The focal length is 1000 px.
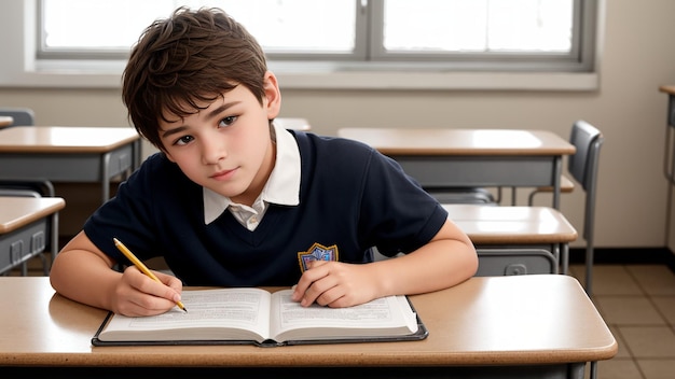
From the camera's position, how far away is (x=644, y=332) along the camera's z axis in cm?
362

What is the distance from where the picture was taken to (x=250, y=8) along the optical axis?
16.4ft

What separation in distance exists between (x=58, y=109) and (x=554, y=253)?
3.25m

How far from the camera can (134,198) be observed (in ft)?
5.43

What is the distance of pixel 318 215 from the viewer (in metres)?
1.64

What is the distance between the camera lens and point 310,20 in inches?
197

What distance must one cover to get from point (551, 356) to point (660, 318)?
2788 mm

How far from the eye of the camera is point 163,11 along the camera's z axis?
5.01 m

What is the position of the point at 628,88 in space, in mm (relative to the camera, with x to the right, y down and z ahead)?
(1380, -479, 4762)

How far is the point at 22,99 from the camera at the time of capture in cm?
490

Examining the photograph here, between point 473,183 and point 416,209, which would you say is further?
point 473,183

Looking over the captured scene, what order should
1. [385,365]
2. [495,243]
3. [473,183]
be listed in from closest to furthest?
[385,365]
[495,243]
[473,183]

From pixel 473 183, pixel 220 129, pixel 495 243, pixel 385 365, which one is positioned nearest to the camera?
pixel 385 365

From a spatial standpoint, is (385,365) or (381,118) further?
(381,118)

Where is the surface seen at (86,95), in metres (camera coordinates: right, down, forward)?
(-1.22, -0.46, 4.87)

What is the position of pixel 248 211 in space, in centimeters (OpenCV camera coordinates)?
(-14, 4, 161)

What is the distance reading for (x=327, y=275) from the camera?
1.40m

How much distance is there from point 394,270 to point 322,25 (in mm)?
3644

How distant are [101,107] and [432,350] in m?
3.90

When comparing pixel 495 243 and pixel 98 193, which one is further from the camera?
pixel 98 193

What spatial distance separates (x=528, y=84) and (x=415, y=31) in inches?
24.9

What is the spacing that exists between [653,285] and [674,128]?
78 cm

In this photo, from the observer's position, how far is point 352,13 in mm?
4992
